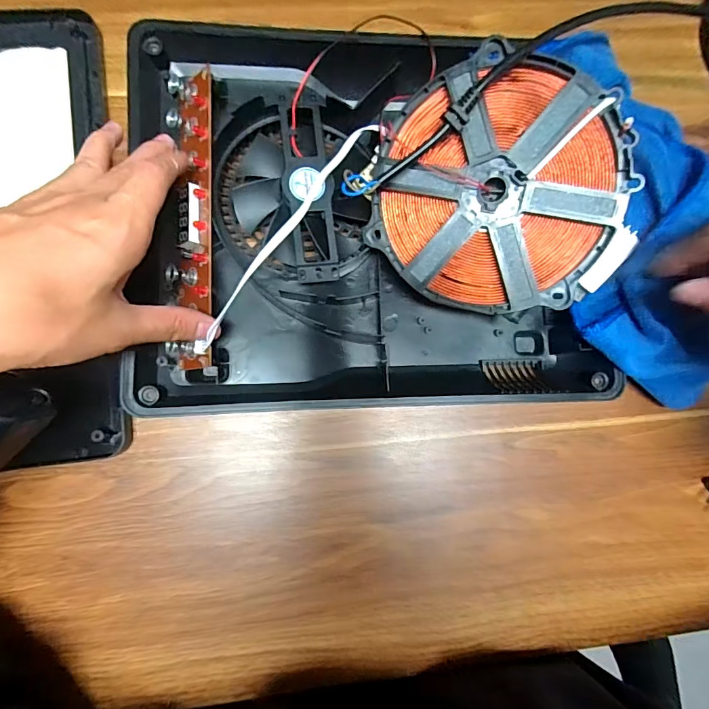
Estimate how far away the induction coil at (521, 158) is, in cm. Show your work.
Endpoints: (381, 187), (642, 185)
Actual span: about 17.3 cm
Span in pixels = sqrt((642 - 381)^2 + (187 - 185)^2) = 261 px
Focal length: about 420 px
Depth = focal length * actual span / span in pixels = 420 * 17.3 / 261 = 27.8 cm
